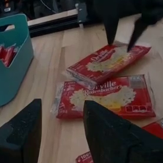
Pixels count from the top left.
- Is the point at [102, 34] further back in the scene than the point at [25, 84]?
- yes
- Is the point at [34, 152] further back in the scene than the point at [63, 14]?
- no
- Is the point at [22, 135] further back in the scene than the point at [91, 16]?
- no
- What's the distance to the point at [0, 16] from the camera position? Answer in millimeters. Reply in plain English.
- It's 2666 millimetres away.
